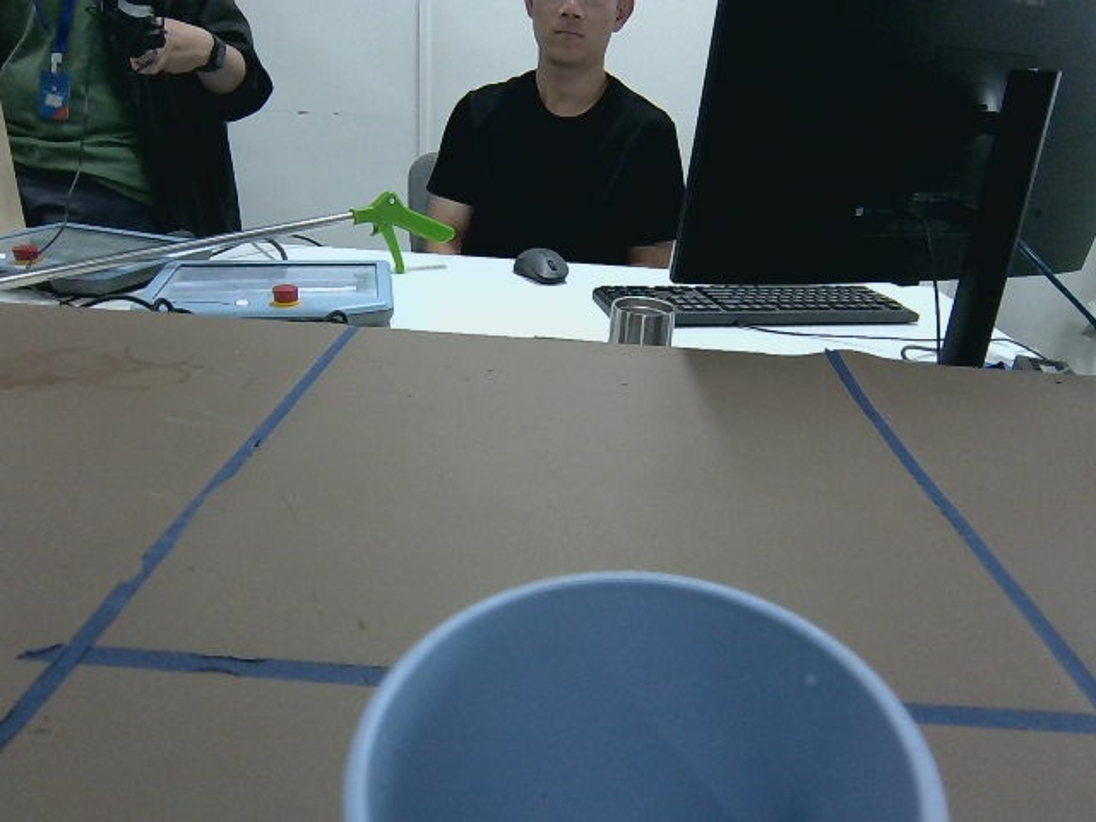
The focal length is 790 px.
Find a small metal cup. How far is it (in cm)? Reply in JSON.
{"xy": [641, 321], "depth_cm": 69.3}
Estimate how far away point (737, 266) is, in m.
0.73
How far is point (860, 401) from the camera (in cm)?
58.5
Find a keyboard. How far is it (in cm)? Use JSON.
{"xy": [697, 303], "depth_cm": 109.3}
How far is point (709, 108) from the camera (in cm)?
65.4
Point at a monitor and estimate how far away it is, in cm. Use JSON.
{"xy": [865, 153], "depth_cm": 71.2}
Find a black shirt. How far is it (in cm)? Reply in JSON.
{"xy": [588, 187], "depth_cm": 146.8}
